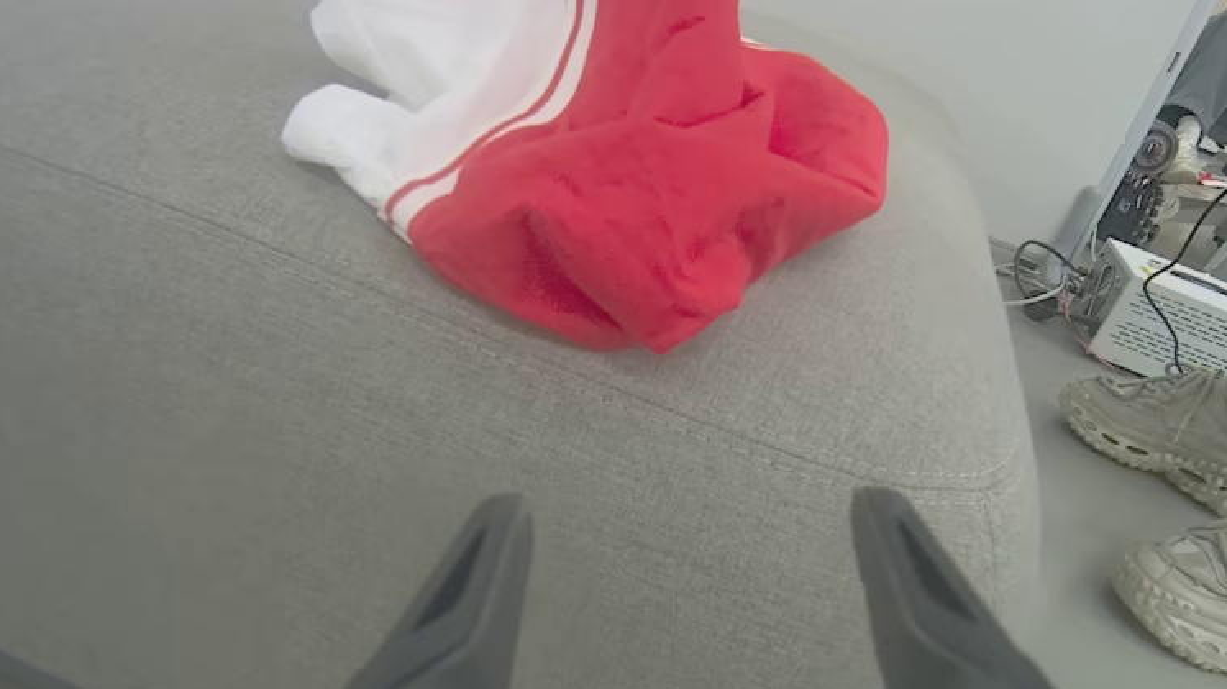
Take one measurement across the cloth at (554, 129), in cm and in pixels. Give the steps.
Actual span ≈ 13.6 cm
Edge pixels: (400, 236), (737, 4)
Apparent span = √((737 − 400)² + (236 − 4)²) = 409 px
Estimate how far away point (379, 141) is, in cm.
26.5
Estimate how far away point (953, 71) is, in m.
1.399
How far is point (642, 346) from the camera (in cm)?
25.4
